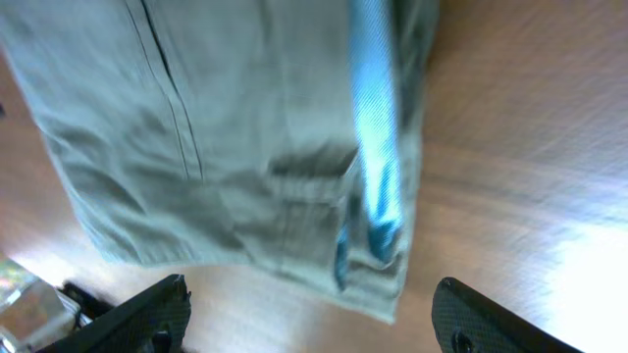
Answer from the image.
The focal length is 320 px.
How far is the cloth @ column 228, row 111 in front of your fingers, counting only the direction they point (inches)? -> 4.8 in along the approach axis.
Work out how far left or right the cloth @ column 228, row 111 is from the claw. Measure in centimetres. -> 5.1 cm left or so.
